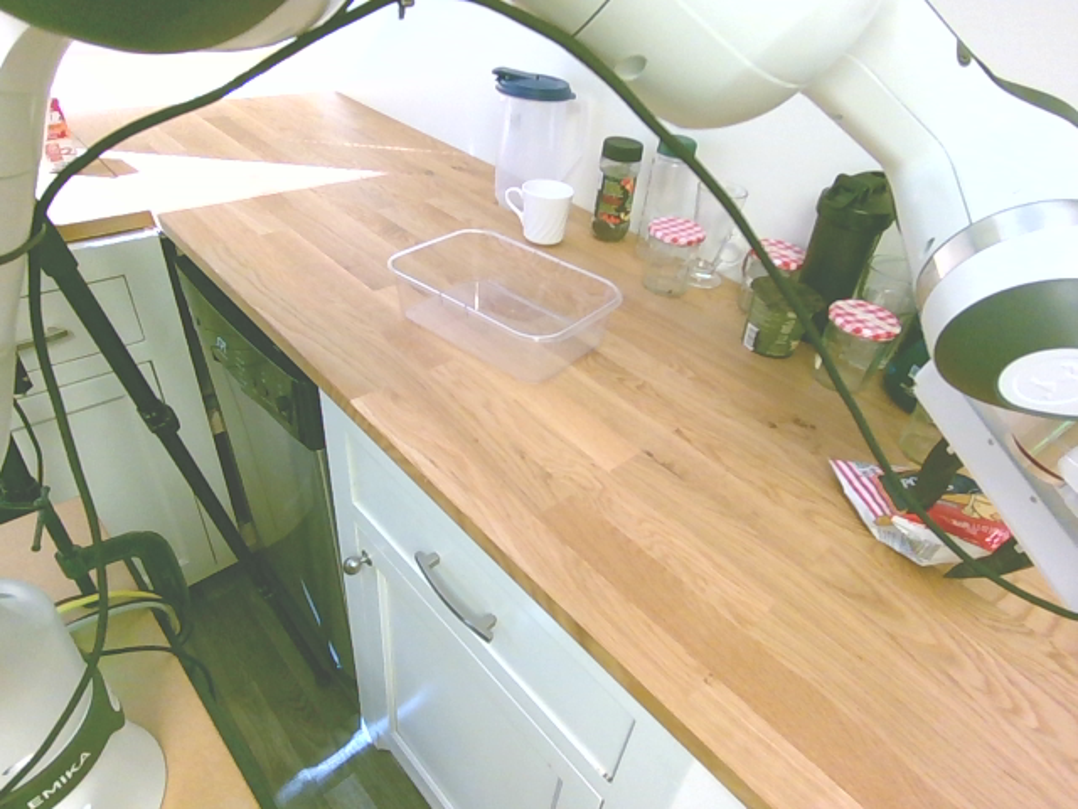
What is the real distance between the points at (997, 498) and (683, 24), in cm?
40.5
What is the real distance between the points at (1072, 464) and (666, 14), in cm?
34.2
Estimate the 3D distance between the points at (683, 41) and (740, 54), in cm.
1.8
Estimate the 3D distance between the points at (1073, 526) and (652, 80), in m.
0.381
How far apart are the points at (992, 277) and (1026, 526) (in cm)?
22.1
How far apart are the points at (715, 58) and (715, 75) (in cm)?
0.6
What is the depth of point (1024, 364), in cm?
29.3
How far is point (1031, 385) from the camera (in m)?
0.301
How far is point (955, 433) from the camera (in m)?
0.474
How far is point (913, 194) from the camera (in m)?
0.361
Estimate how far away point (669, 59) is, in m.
0.209
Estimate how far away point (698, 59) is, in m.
0.207
